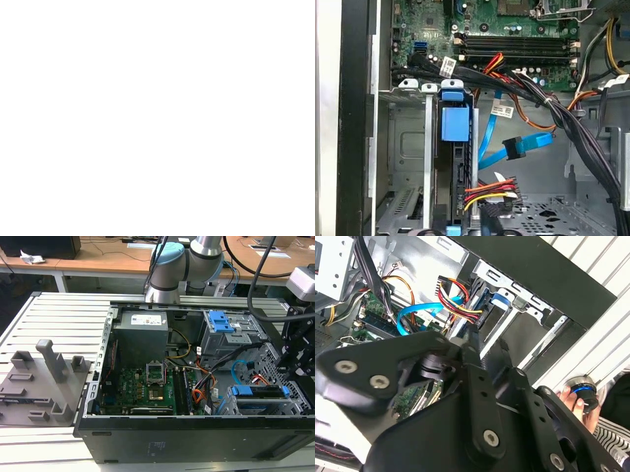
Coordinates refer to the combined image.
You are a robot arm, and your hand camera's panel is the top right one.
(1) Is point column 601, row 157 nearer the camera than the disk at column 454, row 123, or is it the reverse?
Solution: the disk at column 454, row 123
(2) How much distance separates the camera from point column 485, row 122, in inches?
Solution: 14.3 in
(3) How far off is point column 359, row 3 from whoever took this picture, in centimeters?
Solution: 18.5 cm
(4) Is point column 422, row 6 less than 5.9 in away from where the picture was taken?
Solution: no
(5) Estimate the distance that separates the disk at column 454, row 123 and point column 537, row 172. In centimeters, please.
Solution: 20.7 cm
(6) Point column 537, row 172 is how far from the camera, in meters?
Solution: 0.375 m
